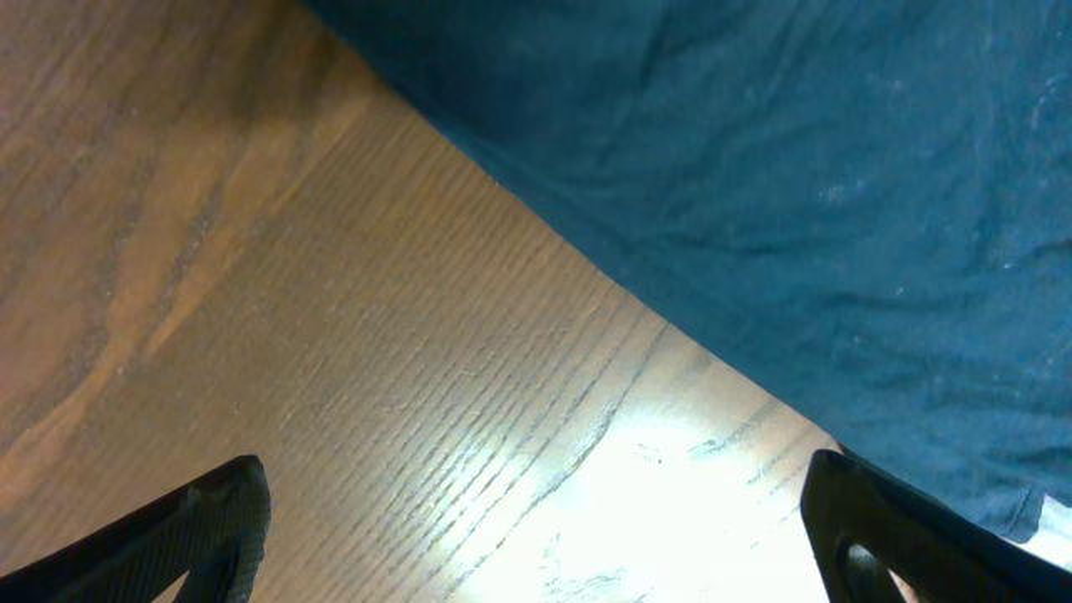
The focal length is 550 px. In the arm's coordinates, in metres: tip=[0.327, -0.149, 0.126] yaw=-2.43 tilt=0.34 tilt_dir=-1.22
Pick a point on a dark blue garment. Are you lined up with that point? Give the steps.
Dark blue garment: pixel (794, 158)
Going straight down, the gripper lands at: (492, 349)
Gap right in the picture ~ 0.117 m
Gap up in the picture ~ 0.077 m
Picture right, in the arm's axes = (cos(yaw), sin(yaw)) = (cos(-2.43), sin(-2.43)) = (-0.757, -0.653)
Picture up, in the arm's axes = (-sin(yaw), cos(yaw)) = (0.653, -0.757)
Move = gap right * picture right + gap up * picture up = 0.117 * (-0.757, -0.653) + 0.077 * (0.653, -0.757) = (-0.038, -0.135) m
Goal = tip + move = (0.327, -0.149) + (-0.038, -0.135) = (0.289, -0.284) m
Distance to move = sqrt((-0.038)**2 + (-0.135)**2) = 0.140 m
Lined up (within 0.02 m)? 0.140 >= 0.02, so no
